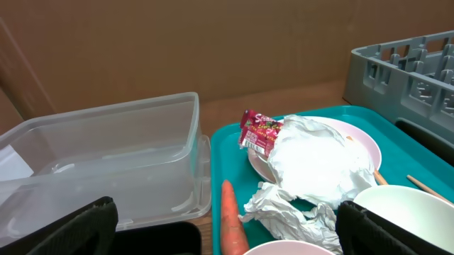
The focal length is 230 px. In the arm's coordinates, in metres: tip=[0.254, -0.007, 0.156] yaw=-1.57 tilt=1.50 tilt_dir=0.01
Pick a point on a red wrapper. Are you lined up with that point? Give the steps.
Red wrapper: pixel (260, 128)
Going straight down, the gripper lands: below the image
Gap right in the image ≈ 0.034 m
Gap up in the image ≈ 0.221 m
Image right, in the arm's axes = (cos(yaw), sin(yaw)) = (cos(-1.57), sin(-1.57)) = (0.001, -1.000)
Image up, in the arm's axes = (-sin(yaw), cos(yaw)) = (1.000, 0.001)
Move = gap right × image right + gap up × image up = 0.034 × (0.001, -1.000) + 0.221 × (1.000, 0.001) = (0.221, -0.034) m
Goal = tip + move = (0.254, -0.007) + (0.221, -0.034) = (0.475, -0.041) m
Length of the move = √(0.221² + (-0.034)²) = 0.224 m
Lined up (within 0.02 m)? 0.224 ≥ 0.02, so no
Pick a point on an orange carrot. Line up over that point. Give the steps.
Orange carrot: pixel (234, 240)
Going straight down, the gripper lands: below the image
Gap right in the image ≈ -0.011 m
Gap up in the image ≈ 0.076 m
Image right, in the arm's axes = (cos(yaw), sin(yaw)) = (cos(-1.57), sin(-1.57)) = (0.001, -1.000)
Image up, in the arm's axes = (-sin(yaw), cos(yaw)) = (1.000, 0.001)
Move = gap right × image right + gap up × image up = -0.011 × (0.001, -1.000) + 0.076 × (1.000, 0.001) = (0.076, 0.011) m
Goal = tip + move = (0.254, -0.007) + (0.076, 0.011) = (0.330, 0.004) m
Length of the move = √(0.076² + 0.011²) = 0.077 m
Lined up before moving (within 0.02 m)? 0.077 ≥ 0.02, so no
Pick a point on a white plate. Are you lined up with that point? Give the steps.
White plate: pixel (345, 128)
Going straight down, the gripper lands: below the image
Gap right in the image ≈ 0.177 m
Gap up in the image ≈ 0.263 m
Image right, in the arm's axes = (cos(yaw), sin(yaw)) = (cos(-1.57), sin(-1.57)) = (0.001, -1.000)
Image up, in the arm's axes = (-sin(yaw), cos(yaw)) = (1.000, 0.001)
Move = gap right × image right + gap up × image up = 0.177 × (0.001, -1.000) + 0.263 × (1.000, 0.001) = (0.263, -0.177) m
Goal = tip + move = (0.254, -0.007) + (0.263, -0.177) = (0.517, -0.184) m
Length of the move = √(0.263² + (-0.177)²) = 0.317 m
Lined up (within 0.02 m)? 0.317 ≥ 0.02, so no
